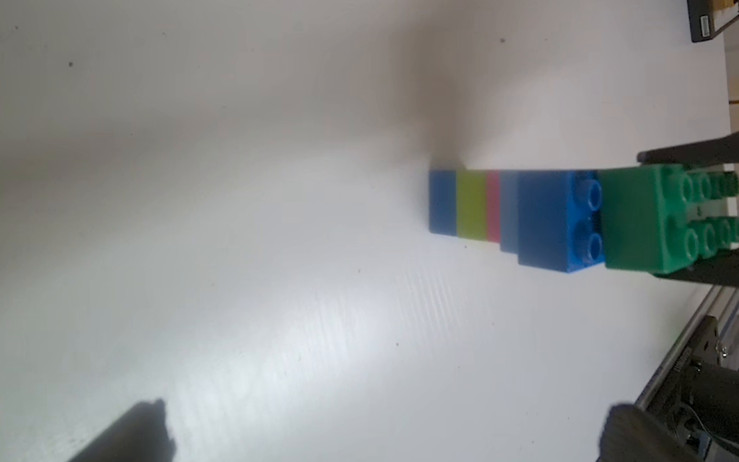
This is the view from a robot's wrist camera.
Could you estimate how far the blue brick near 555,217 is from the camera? Close to 16 cm.
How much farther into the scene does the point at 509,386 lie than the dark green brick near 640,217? Roughly 14 cm farther from the camera.
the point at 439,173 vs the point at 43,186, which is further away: Looks like the point at 439,173.
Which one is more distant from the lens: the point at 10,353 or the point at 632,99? The point at 632,99 is deeper.
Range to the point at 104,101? Its depth is about 14 cm.
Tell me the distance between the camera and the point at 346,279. 21 cm, roughly.
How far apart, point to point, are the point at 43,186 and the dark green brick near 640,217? 19 cm
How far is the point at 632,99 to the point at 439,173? ~25 cm
